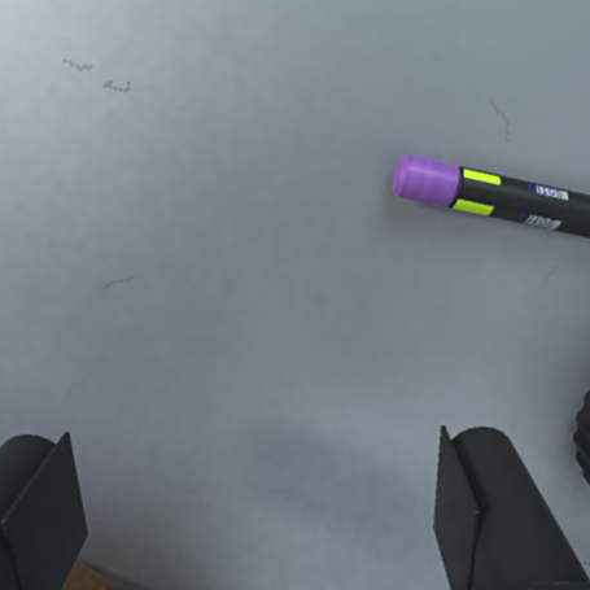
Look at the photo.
- Along the direction of approach, how far does the pen lie ahead of the tips (centimetres)?
- 2.0cm along the approach axis.
- Along the direction of approach, how far does pixel (287, 389) lie ahead of the tips (centimetres)?
- 2.9cm along the approach axis.
- Along the direction of approach, how far does pixel (88, 339) lie ahead of the tips (centimetres)?
- 2.9cm along the approach axis.
- Along the direction of approach, how far does pixel (138, 518) lie ahead of the tips (centimetres)?
- 2.9cm along the approach axis.
- To point my fingers straight at the pen, up or down in my image?
- Up, toward the pen.
- What's the horizontal offset of pixel (88, 339) from the tool tip in this view (centimetres)?
- Best guess: 3.8cm to the left.
- how much do i slide the jaws over and up or down so they're lined up on pixel (287, 389)
Use centimetres.
- Go 0.4cm to the right and 0.1cm up.
- Do the fingers need to come up or go down in the wrist cam's view to aim at pixel (138, 518)?
- In the picture, down.
